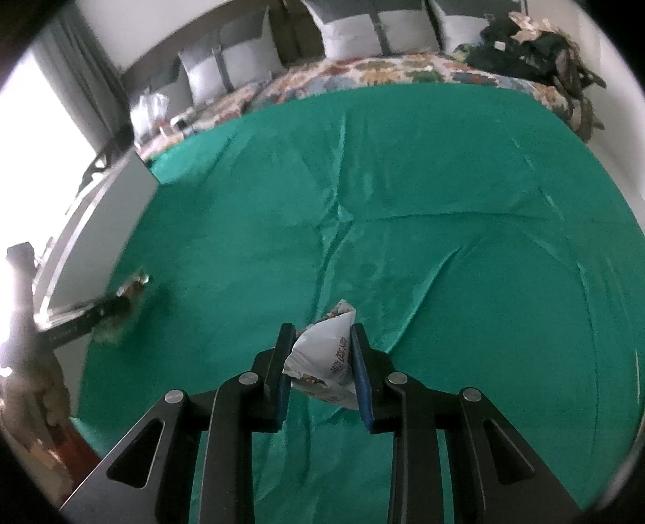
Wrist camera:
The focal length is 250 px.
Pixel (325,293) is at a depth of 19 cm.
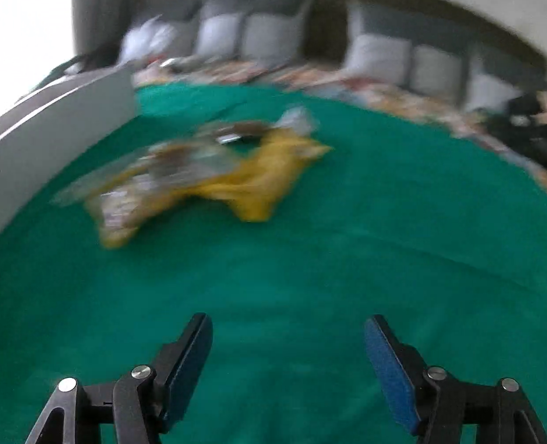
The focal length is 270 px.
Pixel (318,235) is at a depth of 22 cm.
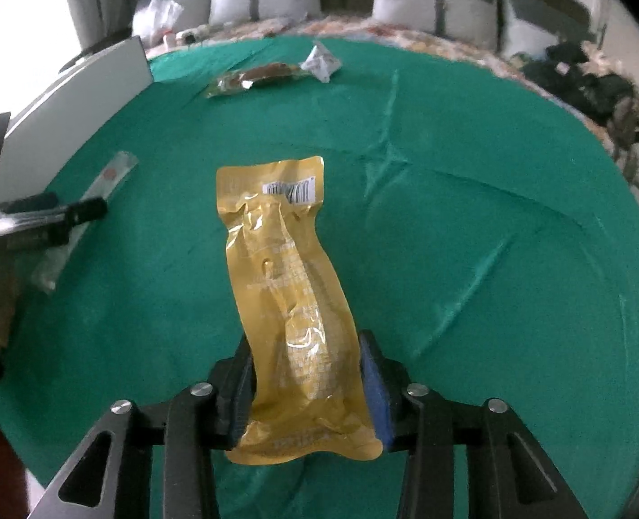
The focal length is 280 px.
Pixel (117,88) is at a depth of 26 cm.
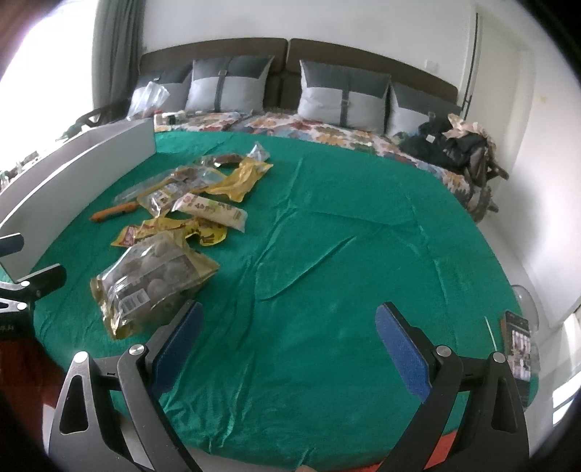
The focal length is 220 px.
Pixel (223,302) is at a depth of 21 cm.
